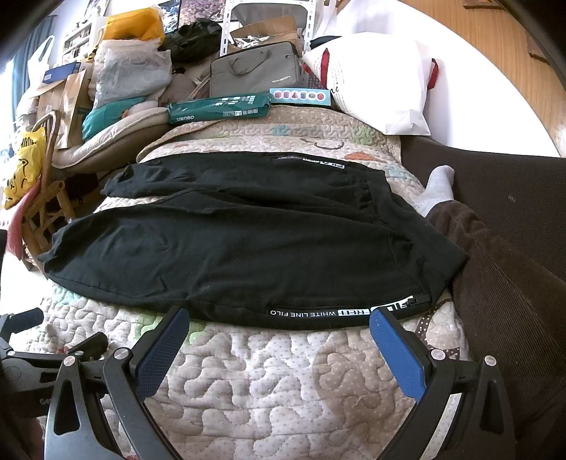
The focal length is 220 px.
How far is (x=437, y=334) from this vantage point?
149mm

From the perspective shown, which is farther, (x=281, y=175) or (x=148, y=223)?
(x=281, y=175)

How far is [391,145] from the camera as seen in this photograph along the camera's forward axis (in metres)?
0.560

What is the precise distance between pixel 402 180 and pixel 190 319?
44.8cm

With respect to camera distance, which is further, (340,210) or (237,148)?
(237,148)

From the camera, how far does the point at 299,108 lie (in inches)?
23.41

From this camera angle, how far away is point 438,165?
0.379 metres

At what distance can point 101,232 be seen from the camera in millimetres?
226

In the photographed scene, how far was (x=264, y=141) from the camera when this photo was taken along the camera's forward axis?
50.5 centimetres

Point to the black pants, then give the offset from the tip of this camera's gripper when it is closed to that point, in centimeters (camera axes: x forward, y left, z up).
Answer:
(247, 241), offset (10.5, 3.6, 3.9)

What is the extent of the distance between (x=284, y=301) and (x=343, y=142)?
0.499 m

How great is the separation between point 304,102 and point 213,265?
651 mm

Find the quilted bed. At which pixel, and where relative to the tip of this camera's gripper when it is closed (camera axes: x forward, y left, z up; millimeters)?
(283,371), offset (7, -1, -55)

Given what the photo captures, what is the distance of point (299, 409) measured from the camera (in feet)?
0.360

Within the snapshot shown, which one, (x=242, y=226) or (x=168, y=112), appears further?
(x=168, y=112)

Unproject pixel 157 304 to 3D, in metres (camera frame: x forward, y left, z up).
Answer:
(0.161, 0.106, -0.053)

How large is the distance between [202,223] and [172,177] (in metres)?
0.160

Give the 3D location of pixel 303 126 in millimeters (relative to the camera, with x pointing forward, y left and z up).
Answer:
(585, -71, 352)

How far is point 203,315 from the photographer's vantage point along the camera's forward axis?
0.533 feet
